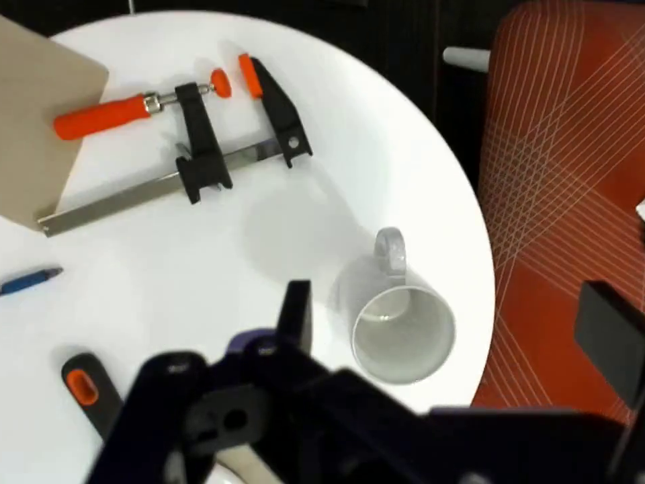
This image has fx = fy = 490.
Let me know the depth of the spot at x=495, y=358. Measure in millimetres. Just the number.
=> 889
depth of the brown paper sheet near x=9, y=134
Measure in millimetres. Just the number.
=> 449
camera to the white mug near x=396, y=319 distance pls
Measure in millimetres. Just the number.
=> 531
Now find how far the spot at x=285, y=337 is from the orange-handled bar clamp near x=201, y=154. Measure in millimetres. Just the number.
=> 367
How far back from the lens is the orange-handled bar clamp near x=201, y=154 (millimetres)? Just the number.
=> 460
Relative to the camera, is the round white table near x=185, y=283 farther off than the spot at x=553, y=356? Write 1 for yes and 0 for no.
=> 0
From the camera's point of view, is the spot at x=287, y=210 more than 1000 mm away? Write 1 for yes and 0 for no.
=> 0
